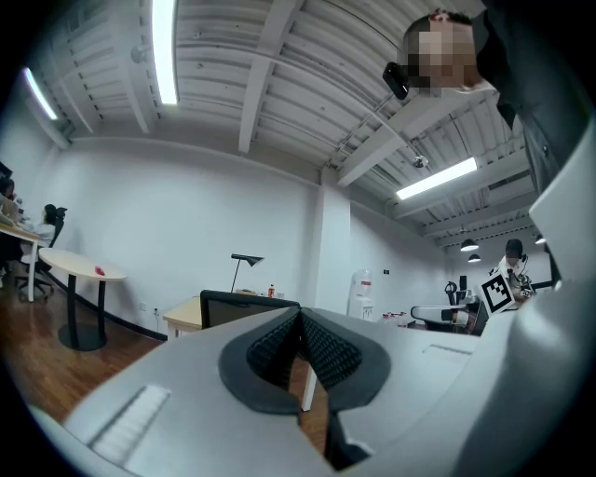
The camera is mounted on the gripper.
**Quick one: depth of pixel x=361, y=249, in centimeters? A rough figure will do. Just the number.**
255

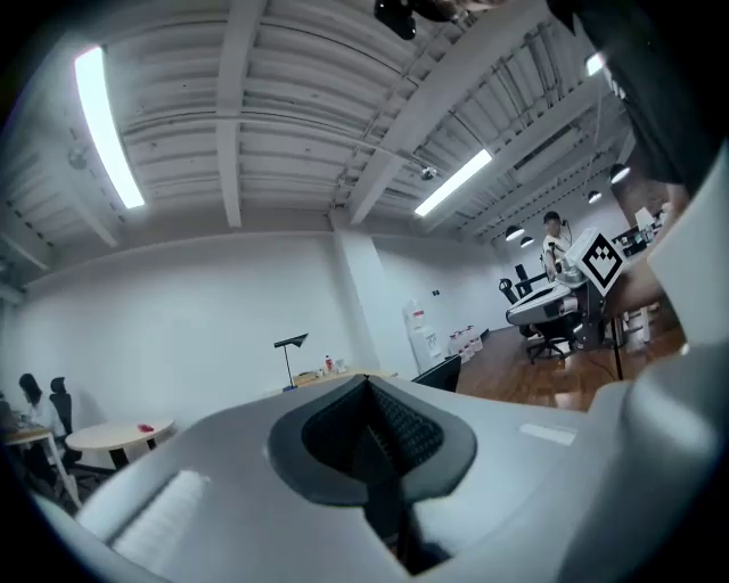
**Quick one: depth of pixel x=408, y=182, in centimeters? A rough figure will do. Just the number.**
250

